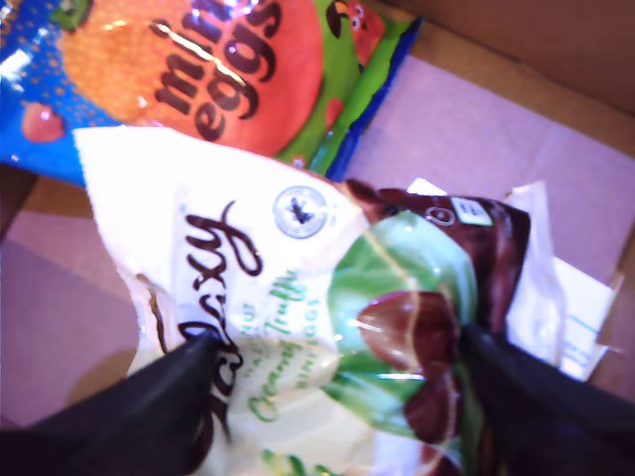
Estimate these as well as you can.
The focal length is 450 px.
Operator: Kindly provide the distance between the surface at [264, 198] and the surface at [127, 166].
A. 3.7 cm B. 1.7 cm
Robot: A
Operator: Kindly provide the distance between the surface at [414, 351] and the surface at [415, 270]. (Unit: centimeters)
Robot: 2.0 cm
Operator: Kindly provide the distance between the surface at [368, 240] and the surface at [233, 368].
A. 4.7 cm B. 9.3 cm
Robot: A
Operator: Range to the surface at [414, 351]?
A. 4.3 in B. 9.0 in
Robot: A
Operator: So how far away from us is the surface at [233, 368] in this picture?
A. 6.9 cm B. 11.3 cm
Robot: B
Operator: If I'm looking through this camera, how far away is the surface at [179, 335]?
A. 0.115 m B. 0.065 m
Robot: A
